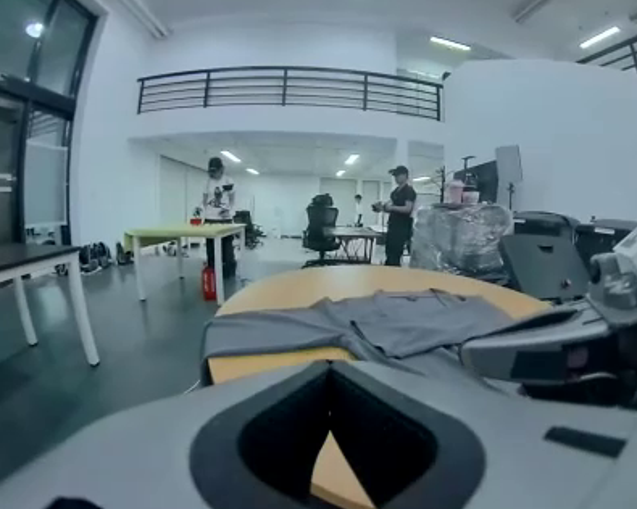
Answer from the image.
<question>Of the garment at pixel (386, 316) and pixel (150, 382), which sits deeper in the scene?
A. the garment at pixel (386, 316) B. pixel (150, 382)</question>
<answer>B. pixel (150, 382)</answer>
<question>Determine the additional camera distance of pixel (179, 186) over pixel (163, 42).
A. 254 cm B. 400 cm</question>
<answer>A. 254 cm</answer>
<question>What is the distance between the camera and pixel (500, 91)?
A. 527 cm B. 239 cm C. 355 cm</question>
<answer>B. 239 cm</answer>
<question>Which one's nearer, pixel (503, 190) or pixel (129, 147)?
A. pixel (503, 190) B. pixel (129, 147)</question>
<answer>A. pixel (503, 190)</answer>
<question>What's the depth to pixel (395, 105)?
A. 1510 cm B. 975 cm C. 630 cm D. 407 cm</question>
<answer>D. 407 cm</answer>
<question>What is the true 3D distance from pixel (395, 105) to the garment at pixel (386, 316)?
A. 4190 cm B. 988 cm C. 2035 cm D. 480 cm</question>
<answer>D. 480 cm</answer>
